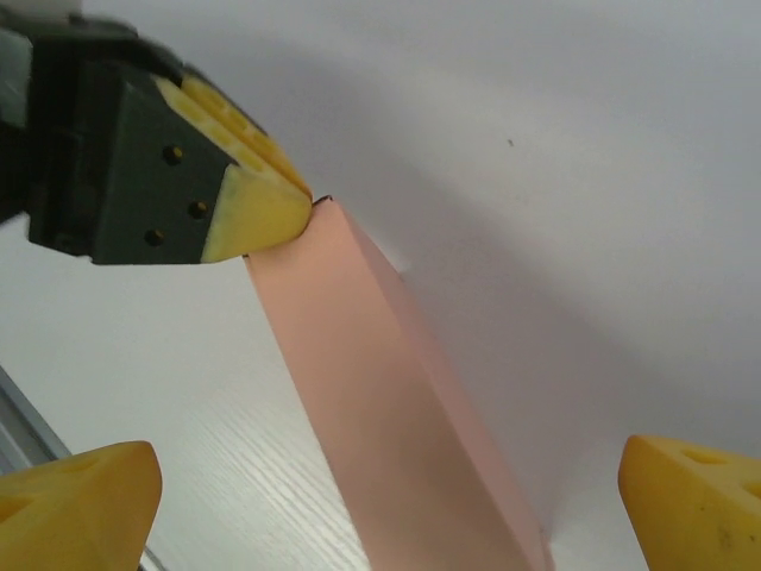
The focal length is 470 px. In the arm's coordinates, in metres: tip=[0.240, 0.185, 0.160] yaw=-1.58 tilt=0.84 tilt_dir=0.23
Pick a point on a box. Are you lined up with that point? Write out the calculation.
Box: at (381, 393)
Spot straight below the gripper: (428, 459)
Error right in the picture: about -0.014 m
Error up in the picture: about 0.020 m
Picture right, in the arm's axes = (cos(yaw), sin(yaw)) = (cos(-1.58), sin(-1.58)) = (-0.009, -1.000)
Picture up, in the arm's axes = (-sin(yaw), cos(yaw)) = (1.000, -0.009)
Move = error right * picture right + error up * picture up = -0.014 * (-0.009, -1.000) + 0.020 * (1.000, -0.009) = (0.020, 0.014) m
Target = tip + move = (0.240, 0.185) + (0.020, 0.014) = (0.260, 0.199) m
Length of the move = sqrt(0.020^2 + 0.014^2) = 0.024 m
Lined up (within 0.02 m)? 0.024 >= 0.02, so no
